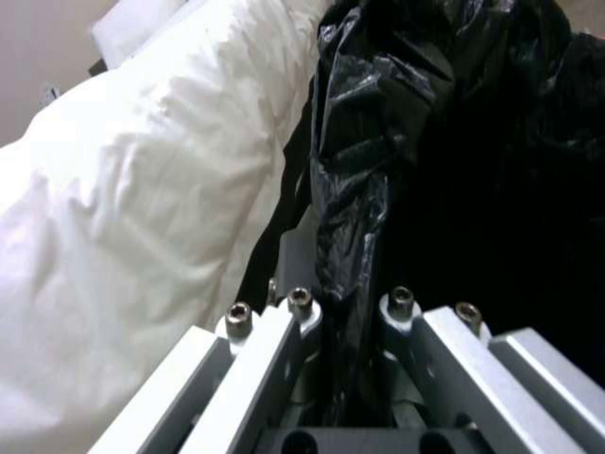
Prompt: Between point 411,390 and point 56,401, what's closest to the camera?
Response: point 411,390

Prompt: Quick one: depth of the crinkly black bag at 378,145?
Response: 11.3 cm

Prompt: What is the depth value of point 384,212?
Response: 10.8 cm

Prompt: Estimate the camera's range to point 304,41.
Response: 80.6 cm

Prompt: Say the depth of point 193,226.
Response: 37.9 cm

